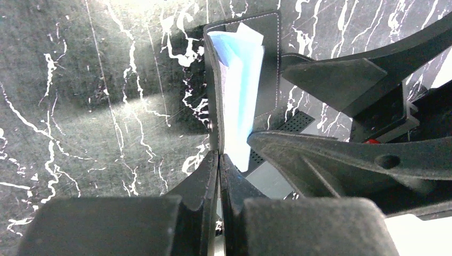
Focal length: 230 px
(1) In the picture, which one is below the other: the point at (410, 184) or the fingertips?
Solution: The point at (410, 184).
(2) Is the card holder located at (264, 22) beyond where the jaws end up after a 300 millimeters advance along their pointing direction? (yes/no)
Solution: No.
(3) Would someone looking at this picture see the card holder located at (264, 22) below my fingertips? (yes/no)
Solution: No.
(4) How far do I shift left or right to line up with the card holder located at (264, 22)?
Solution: Right by 1.6 inches.
